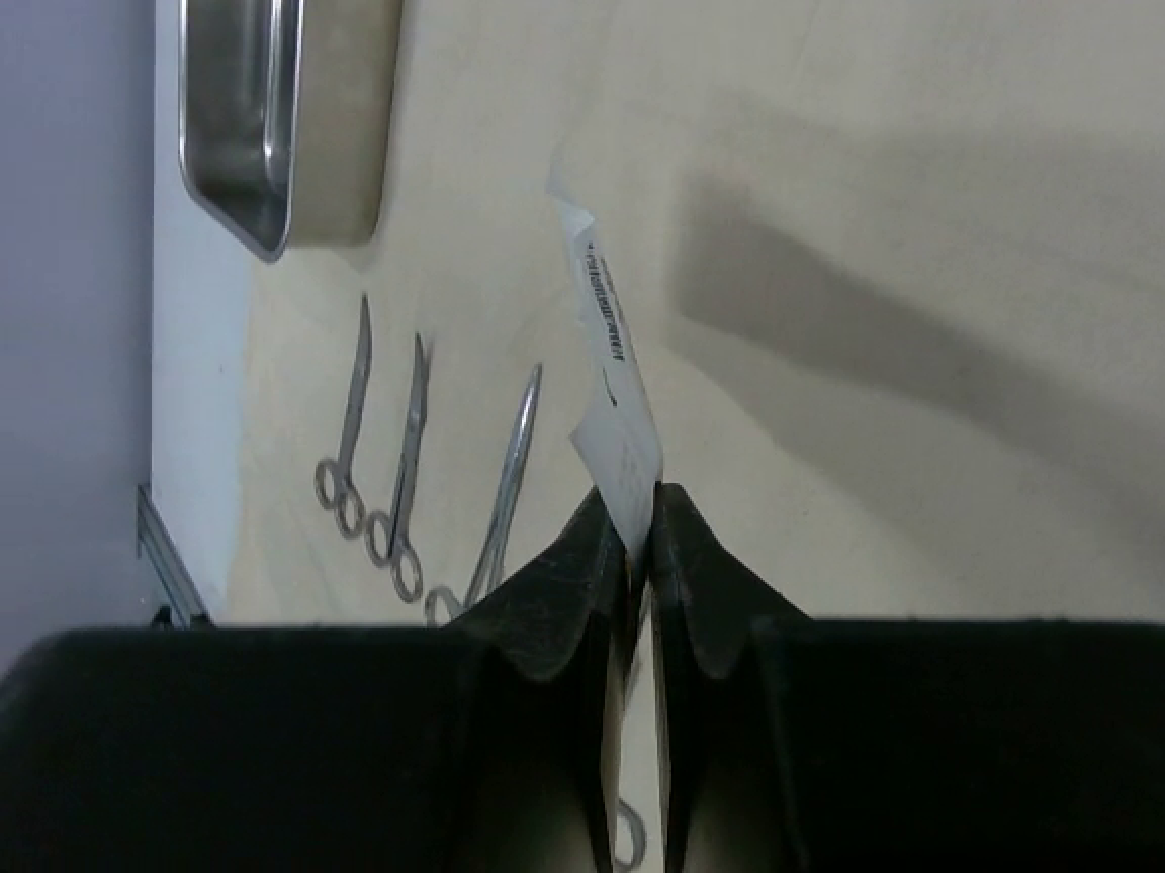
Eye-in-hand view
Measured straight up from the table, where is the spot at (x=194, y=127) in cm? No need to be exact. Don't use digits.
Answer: four centimetres
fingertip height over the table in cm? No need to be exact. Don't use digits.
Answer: seven centimetres
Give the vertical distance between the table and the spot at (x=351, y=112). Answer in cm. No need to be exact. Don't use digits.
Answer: two centimetres
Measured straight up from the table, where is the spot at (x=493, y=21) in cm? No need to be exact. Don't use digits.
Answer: zero centimetres
